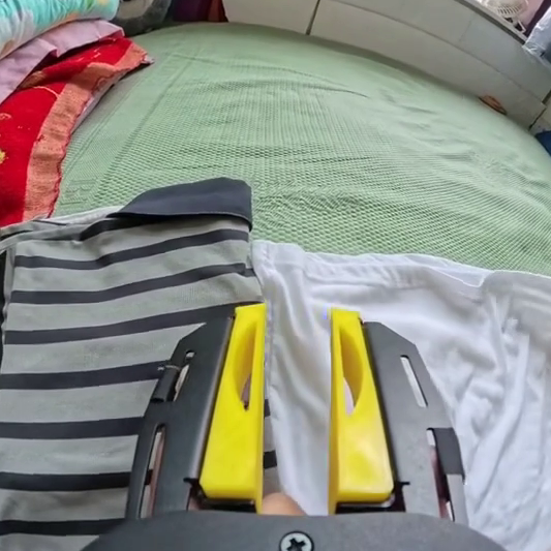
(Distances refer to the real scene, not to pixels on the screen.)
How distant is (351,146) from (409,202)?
0.140m

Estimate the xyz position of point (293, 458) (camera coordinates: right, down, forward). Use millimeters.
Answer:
(11, 126, 175)

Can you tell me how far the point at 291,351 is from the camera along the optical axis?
0.235 metres

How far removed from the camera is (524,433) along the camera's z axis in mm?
225

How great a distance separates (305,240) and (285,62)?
69.8 centimetres

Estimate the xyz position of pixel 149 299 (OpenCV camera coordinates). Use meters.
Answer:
(-0.097, 0.016, 0.213)

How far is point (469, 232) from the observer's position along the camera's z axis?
386 millimetres

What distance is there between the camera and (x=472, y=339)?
280 millimetres

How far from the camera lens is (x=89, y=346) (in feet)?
0.612

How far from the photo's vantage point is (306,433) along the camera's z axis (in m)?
0.195

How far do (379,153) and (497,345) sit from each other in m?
0.352

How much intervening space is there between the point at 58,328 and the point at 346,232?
0.997ft

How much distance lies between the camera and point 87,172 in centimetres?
34.7

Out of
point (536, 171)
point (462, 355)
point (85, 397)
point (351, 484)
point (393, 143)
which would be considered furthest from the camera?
point (536, 171)

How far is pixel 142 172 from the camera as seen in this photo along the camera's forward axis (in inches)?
14.01

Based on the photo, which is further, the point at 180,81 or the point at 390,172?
the point at 180,81

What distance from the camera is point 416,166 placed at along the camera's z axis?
460 millimetres

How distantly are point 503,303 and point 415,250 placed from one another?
152 mm

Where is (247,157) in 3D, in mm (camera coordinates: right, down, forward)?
(-40, -165, 394)

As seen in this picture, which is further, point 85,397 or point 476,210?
point 476,210

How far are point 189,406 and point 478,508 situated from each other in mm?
308

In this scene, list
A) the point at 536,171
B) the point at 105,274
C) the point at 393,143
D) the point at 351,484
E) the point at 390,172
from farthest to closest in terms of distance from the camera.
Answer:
the point at 536,171
the point at 393,143
the point at 390,172
the point at 105,274
the point at 351,484
